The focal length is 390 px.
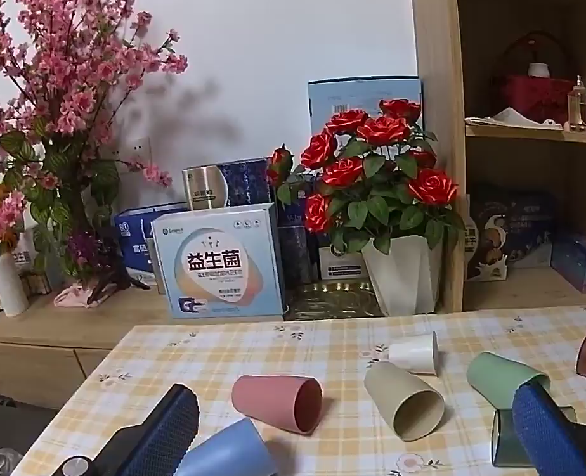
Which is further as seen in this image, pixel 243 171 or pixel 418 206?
pixel 243 171

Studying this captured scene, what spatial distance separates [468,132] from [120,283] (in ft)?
3.345

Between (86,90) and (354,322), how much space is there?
2.468ft

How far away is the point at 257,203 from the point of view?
2.936ft

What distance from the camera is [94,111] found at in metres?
0.990

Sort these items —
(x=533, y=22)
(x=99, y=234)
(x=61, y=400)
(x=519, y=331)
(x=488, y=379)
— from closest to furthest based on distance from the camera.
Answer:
(x=488, y=379), (x=519, y=331), (x=533, y=22), (x=61, y=400), (x=99, y=234)

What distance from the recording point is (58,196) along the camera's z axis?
0.974m

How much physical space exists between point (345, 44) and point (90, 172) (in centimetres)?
77.7

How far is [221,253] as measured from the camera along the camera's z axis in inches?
32.40

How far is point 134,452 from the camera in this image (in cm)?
7.8

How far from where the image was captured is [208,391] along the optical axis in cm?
55.5

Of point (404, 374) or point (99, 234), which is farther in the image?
point (99, 234)

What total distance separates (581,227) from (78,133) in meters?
1.369

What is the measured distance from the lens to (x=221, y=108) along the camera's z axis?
3.380 ft

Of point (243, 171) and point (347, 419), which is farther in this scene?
point (243, 171)

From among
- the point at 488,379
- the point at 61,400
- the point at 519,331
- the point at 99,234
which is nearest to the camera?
the point at 488,379

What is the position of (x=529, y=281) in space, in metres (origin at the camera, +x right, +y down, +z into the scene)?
(0.580, 0.101, 0.834)

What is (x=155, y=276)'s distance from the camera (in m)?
1.088

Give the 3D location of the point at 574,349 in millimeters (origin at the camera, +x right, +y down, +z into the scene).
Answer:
(463, 180, 506)

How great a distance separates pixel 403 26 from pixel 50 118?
0.953 metres

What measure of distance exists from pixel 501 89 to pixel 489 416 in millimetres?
729

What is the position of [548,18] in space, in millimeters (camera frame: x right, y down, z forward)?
(644, -617, 756)

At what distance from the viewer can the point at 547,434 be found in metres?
0.076
